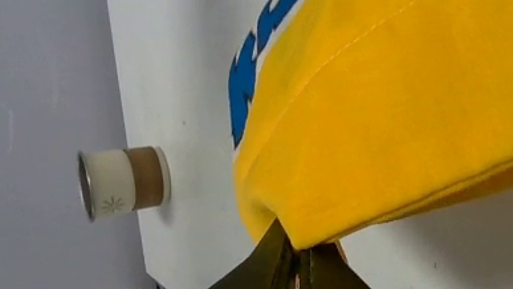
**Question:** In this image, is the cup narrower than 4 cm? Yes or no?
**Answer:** No

